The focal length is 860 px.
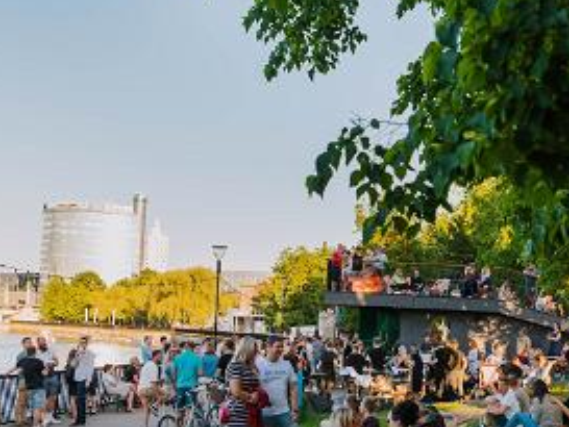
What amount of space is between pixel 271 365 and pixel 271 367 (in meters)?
0.04

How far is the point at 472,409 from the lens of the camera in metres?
18.4

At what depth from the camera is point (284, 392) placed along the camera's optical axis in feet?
35.4

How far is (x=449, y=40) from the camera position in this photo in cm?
333

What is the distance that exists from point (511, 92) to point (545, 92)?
123 millimetres

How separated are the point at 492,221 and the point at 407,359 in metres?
15.1

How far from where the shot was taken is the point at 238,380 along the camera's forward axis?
10.0m

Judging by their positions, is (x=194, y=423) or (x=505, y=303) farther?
(x=505, y=303)

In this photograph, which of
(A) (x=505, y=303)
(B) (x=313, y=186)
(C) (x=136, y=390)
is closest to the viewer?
(B) (x=313, y=186)

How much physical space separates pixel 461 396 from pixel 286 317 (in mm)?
52565

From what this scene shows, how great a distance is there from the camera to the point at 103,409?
21638 mm

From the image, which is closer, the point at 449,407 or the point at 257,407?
the point at 257,407

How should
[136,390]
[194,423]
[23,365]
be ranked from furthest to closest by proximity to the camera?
[136,390]
[23,365]
[194,423]

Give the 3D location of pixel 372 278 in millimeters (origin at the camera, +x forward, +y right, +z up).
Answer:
(33225, 3417, -2523)

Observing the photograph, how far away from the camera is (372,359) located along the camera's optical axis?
24.7 m

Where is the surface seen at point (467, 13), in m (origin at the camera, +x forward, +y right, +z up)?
(3.29, 0.70, 0.76)

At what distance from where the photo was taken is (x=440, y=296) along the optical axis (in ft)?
105

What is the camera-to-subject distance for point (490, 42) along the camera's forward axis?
3.19 meters

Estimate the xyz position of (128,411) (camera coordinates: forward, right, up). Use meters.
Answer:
(21.72, -3.91, -4.99)

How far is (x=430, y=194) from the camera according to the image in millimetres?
3854

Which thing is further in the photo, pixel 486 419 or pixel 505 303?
pixel 505 303

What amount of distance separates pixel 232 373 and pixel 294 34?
3961 mm

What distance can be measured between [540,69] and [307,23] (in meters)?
6.90
